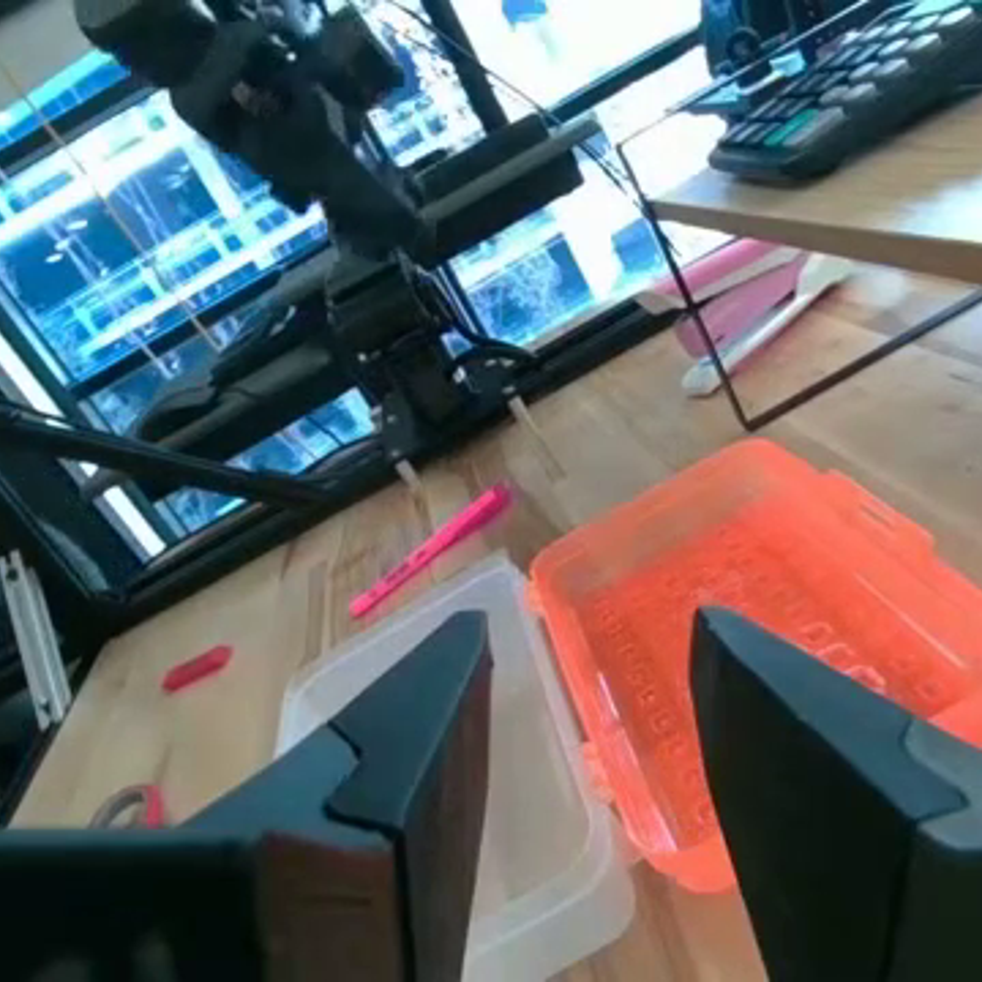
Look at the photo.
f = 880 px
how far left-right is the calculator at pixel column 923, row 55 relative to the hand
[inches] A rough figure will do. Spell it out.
right: five inches
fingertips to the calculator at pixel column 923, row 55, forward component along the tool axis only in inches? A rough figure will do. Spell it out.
eleven inches
